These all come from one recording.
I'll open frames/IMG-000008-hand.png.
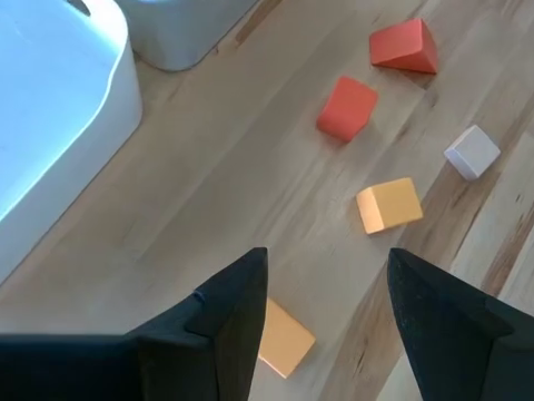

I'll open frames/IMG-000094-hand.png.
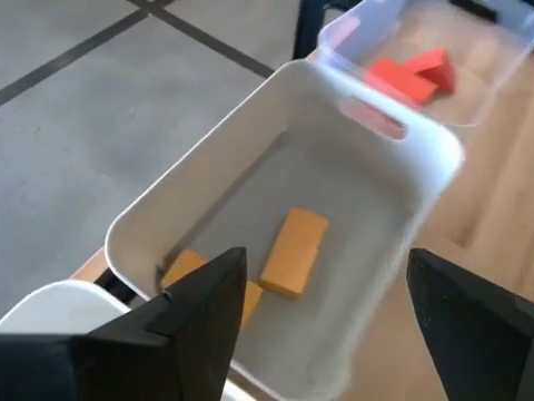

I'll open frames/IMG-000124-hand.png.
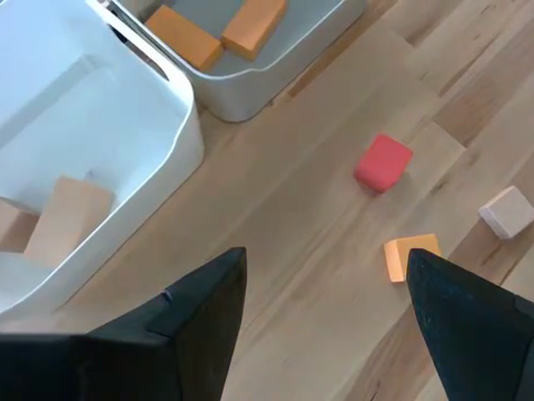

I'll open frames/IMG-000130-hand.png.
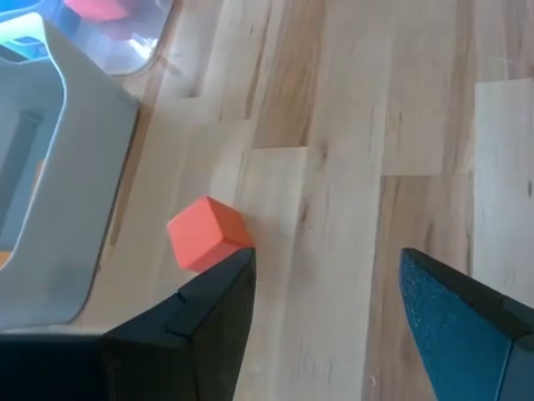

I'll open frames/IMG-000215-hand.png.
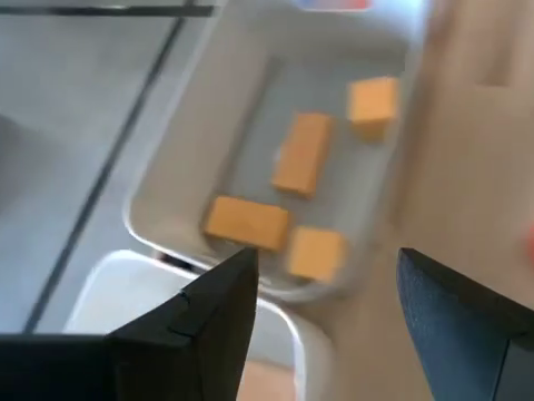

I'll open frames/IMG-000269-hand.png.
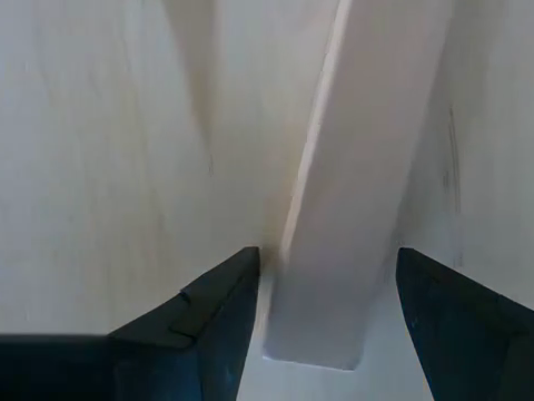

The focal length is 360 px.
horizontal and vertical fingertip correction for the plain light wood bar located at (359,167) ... Right: 1 cm, up: 3 cm.
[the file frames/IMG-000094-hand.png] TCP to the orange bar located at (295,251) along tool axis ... 13 cm.
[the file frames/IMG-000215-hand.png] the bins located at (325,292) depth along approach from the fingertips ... 10 cm.
